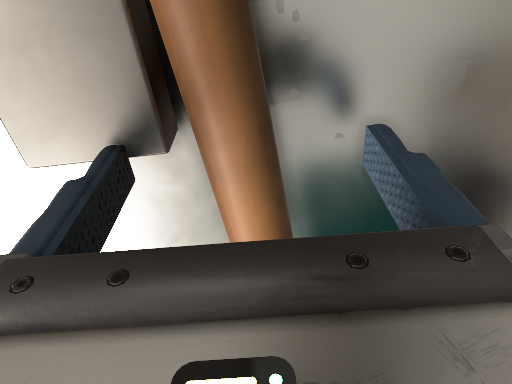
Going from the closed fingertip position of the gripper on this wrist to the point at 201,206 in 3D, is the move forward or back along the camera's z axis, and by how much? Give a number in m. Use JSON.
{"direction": "forward", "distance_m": 0.052}

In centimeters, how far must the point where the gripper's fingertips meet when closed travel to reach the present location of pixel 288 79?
4.4

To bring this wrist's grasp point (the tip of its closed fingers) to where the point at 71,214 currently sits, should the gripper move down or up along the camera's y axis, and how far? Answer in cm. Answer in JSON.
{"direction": "down", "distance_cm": 2.6}

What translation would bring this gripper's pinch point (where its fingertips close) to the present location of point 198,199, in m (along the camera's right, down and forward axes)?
(-0.031, 0.023, 0.049)

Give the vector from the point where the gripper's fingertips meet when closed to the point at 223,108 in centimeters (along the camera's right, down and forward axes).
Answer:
(-0.9, -1.6, -2.2)

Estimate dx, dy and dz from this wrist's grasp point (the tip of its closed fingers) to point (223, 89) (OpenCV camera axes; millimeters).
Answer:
(-8, -22, -27)

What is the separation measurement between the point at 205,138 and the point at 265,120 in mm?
28

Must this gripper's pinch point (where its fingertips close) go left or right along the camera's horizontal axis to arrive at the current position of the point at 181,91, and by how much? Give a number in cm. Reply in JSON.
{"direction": "left", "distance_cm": 2.7}

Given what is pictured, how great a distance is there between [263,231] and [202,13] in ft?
0.343

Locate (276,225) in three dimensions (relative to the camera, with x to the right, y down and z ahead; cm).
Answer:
(1.1, 1.8, 18.1)

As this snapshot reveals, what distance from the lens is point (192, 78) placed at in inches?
5.32

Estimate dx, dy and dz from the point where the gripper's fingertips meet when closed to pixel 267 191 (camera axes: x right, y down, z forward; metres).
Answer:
(0.010, 0.018, 0.005)

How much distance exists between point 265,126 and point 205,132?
0.027 metres

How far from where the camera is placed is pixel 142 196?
209 mm

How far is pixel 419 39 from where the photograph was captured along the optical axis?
16.2 cm

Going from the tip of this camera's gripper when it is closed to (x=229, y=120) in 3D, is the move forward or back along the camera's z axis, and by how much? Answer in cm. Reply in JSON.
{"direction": "back", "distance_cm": 1.9}

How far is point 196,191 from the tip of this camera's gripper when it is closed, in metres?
0.058

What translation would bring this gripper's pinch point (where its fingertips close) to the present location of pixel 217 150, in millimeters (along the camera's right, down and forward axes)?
(-12, 0, -10)

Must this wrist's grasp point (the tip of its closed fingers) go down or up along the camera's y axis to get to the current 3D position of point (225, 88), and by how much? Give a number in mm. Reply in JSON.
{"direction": "up", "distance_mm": 23}

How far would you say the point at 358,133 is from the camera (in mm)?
189
